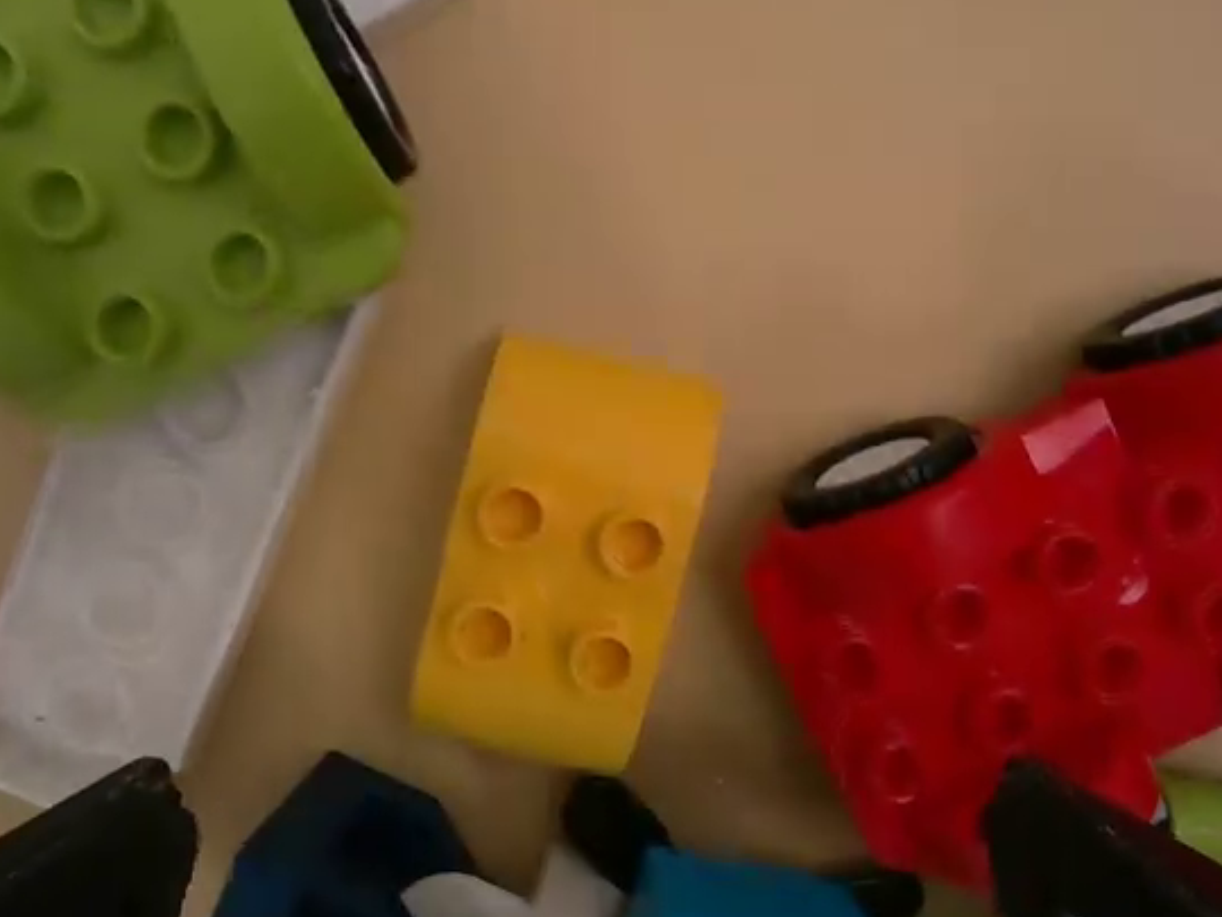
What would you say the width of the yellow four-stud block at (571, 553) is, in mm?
About 32 mm, judging by the image.
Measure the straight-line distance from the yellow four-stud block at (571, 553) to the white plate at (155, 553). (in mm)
approx 61 mm
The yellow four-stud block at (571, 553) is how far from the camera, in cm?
11.8 cm, roughly.
